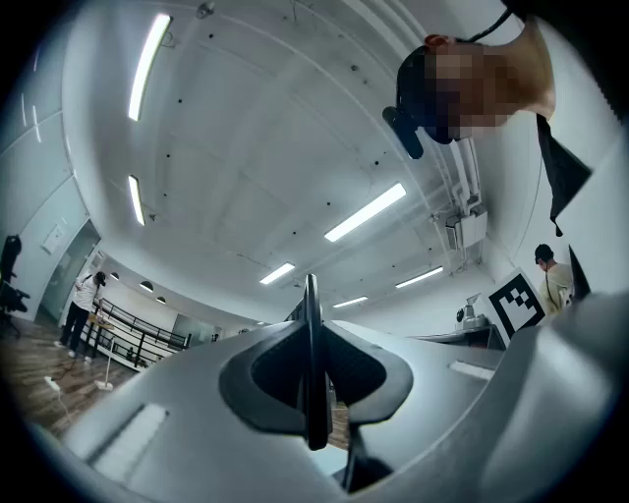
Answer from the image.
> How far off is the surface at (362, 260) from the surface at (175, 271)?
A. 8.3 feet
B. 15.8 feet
B.
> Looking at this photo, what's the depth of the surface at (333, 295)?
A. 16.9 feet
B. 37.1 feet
A.
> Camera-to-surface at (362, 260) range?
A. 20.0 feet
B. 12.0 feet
B.
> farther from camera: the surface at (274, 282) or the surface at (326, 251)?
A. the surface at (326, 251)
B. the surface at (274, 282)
B.
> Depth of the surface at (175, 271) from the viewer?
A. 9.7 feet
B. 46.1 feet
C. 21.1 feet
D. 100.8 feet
A.
